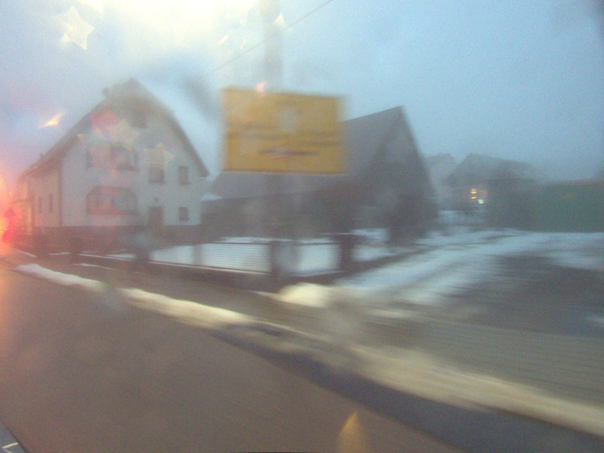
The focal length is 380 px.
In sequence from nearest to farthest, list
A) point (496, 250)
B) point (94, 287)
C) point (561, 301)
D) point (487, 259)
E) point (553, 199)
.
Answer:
1. point (561, 301)
2. point (94, 287)
3. point (487, 259)
4. point (496, 250)
5. point (553, 199)

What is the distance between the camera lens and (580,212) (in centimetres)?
1772

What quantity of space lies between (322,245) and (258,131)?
10.5m

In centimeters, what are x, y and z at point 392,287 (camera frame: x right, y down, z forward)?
(195, 128, 834)

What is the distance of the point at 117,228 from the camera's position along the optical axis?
23.7 meters

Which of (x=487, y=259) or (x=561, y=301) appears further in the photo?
(x=487, y=259)

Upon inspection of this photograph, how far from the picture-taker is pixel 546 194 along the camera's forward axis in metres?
18.6

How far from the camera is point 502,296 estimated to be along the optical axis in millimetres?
6856

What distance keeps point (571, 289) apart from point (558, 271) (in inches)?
67.0

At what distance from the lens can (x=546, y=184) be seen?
1858 cm

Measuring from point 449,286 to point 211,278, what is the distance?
5370mm

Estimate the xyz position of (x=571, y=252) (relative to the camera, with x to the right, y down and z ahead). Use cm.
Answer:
(744, 70, 1092)

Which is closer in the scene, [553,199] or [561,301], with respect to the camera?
[561,301]

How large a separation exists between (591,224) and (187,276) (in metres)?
17.5

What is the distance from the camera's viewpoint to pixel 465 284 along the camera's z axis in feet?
25.9

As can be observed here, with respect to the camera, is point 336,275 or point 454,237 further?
point 454,237

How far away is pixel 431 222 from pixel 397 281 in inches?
215

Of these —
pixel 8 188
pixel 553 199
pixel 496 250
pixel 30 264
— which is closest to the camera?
pixel 8 188

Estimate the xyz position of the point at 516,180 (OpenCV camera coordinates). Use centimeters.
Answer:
(1051, -221, 1924)

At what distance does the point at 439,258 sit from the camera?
11.2 meters

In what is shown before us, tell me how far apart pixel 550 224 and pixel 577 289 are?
13.6m

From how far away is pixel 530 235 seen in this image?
16.4 m

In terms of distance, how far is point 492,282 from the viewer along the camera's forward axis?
7.43 meters
